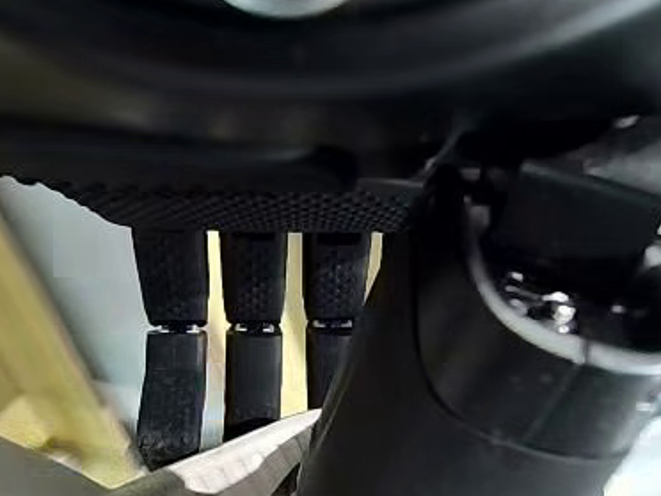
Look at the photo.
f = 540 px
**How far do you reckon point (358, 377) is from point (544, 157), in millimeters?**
32 mm

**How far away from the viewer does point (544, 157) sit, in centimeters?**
5.5 cm

